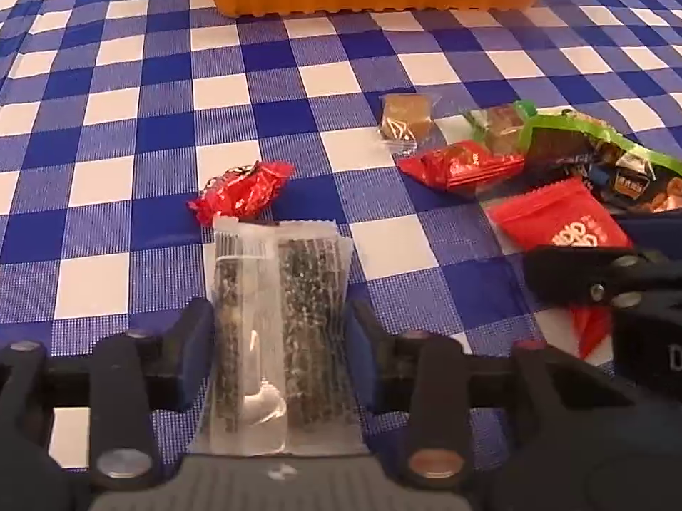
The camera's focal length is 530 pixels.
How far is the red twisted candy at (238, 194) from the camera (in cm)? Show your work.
True size ≈ 3.8 cm
Endpoints: (189, 208), (286, 182)
Size in pixels = √((286 − 189)² + (208 − 182)²) = 100 px
Depth = focal length × true size / size in pixels = 530 × 3.8 / 100 = 20.1 cm
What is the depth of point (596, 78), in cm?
27.5
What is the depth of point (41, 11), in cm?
34.4
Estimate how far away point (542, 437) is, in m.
0.06
